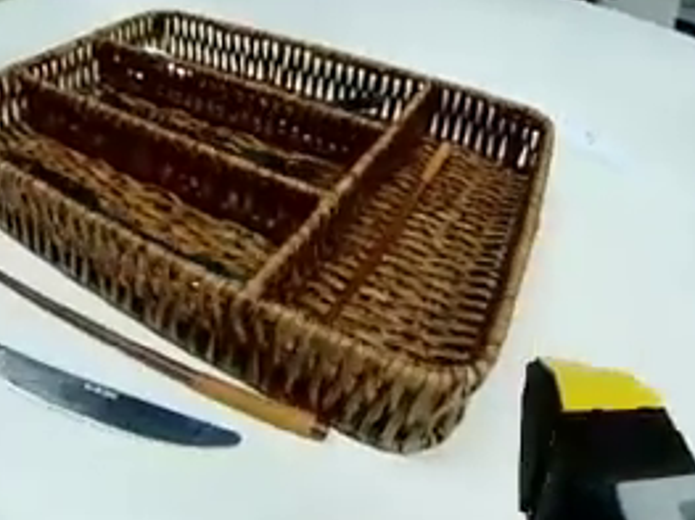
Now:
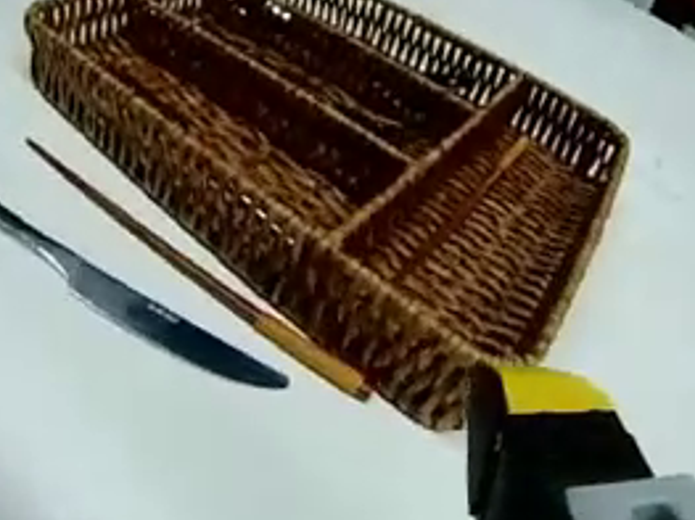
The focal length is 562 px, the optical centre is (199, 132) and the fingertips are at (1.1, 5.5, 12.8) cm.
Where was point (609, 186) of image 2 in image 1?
[538, 172]
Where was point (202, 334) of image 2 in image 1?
[141, 404]
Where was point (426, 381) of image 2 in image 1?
[381, 408]
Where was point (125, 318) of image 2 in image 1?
[61, 402]
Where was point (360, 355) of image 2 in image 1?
[307, 395]
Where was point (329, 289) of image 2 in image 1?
[258, 337]
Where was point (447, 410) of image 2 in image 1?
[410, 431]
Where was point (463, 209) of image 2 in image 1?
[393, 229]
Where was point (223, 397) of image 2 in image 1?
[171, 463]
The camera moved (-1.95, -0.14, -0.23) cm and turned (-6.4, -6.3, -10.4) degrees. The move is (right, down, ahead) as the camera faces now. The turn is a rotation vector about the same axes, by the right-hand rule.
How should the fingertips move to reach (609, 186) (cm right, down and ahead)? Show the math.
In image 1: (538, 172)
Lens distortion: too large to triangulate
Depth ≈ 25.8 cm
Right of the camera ≈ 23.4 cm
Down from the camera ≈ 3.1 cm
From the fingertips = (right, down, depth) − fingertips = (23.4, 3.1, 25.8) − (1.1, 5.5, 12.8) = (22.3, -2.4, 13.0) cm
Would the fingertips close on that exact spot? no
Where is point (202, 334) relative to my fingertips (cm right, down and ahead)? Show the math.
In image 1: (141, 404)
Lens distortion: too large to triangulate
Depth ≈ 23.0 cm
Right of the camera ≈ 0.1 cm
Down from the camera ≈ 8.7 cm
From the fingertips = (right, down, depth) − fingertips = (0.1, 8.7, 23.0) − (1.1, 5.5, 12.8) = (-1.0, 3.2, 10.2) cm
Would the fingertips close on that exact spot? no
